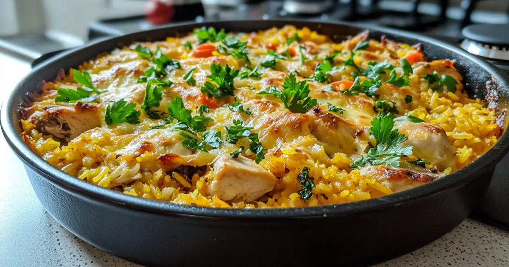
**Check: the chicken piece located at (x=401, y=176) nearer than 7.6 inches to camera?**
No

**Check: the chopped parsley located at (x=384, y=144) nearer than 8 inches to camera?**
No

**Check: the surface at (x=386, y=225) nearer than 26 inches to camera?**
Yes

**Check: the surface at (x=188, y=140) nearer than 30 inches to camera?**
Yes

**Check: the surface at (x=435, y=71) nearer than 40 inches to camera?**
Yes

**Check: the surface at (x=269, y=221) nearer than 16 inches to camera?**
Yes

